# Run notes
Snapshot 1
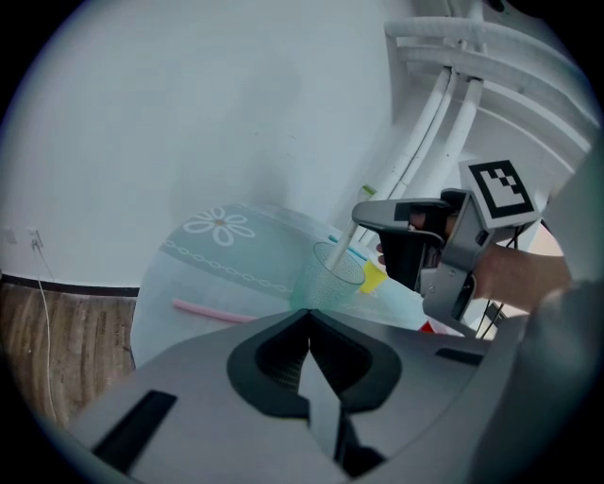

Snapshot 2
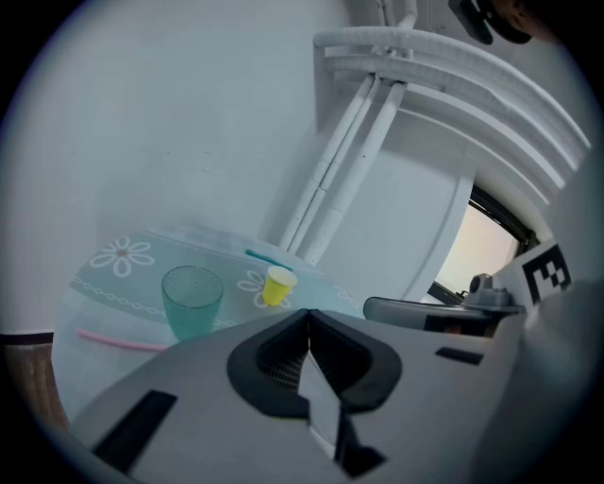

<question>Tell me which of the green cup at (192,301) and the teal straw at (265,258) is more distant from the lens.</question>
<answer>The teal straw.</answer>
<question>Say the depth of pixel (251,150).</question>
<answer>644 mm.</answer>
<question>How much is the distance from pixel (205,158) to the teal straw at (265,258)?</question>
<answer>508 mm.</answer>
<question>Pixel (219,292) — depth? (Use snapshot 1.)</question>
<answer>162 mm.</answer>
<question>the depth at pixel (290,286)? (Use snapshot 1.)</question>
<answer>233 mm.</answer>
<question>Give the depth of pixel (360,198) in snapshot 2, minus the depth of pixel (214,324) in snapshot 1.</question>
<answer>670 mm.</answer>
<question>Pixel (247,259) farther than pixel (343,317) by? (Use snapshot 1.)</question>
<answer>146 mm.</answer>
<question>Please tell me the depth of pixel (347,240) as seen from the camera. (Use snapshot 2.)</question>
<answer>826 mm.</answer>
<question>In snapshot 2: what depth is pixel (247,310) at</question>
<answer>269 mm.</answer>
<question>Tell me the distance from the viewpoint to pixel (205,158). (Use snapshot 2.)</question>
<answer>490 mm.</answer>
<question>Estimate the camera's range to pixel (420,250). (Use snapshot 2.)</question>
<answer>664 mm.</answer>
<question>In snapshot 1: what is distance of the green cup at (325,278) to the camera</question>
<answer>144 mm.</answer>
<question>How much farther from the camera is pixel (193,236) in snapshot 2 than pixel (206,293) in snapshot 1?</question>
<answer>259 mm.</answer>
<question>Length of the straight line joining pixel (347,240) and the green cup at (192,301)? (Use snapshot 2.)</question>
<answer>792 mm.</answer>
